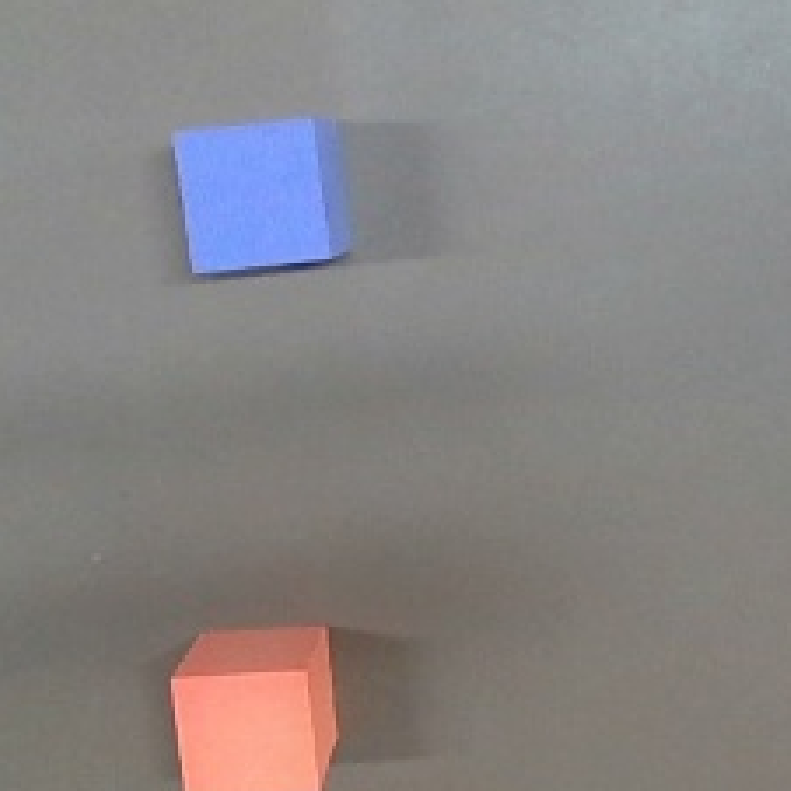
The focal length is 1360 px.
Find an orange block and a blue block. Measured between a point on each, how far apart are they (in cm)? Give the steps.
Orange block: at (253, 687), depth ≈ 60.8 cm
Blue block: at (260, 187), depth ≈ 56.8 cm
Offset across the image ≈ 22.0 cm
Depth offset = 60.8 - 56.8 = 4.0 cm
Distance = √(offset across the image² + depth offset²) = √(22.0² + 4.0²) = 22.4 cm
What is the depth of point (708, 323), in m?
0.64
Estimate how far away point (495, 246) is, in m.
0.63
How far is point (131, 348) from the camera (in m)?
0.64
